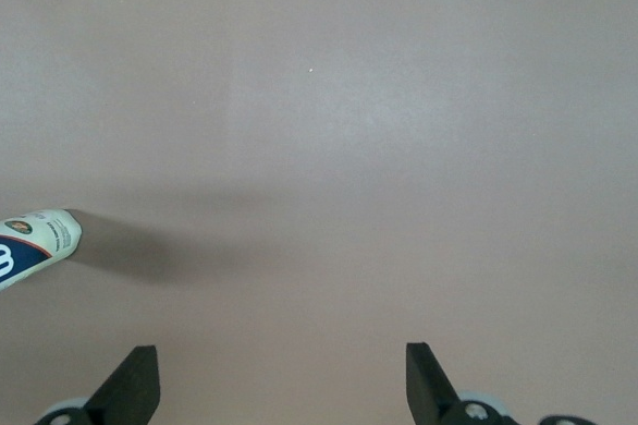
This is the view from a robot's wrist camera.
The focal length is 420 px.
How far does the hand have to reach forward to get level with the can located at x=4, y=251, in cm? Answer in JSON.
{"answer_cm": 27.8}
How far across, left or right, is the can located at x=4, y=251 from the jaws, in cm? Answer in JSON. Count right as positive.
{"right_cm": -30.9}
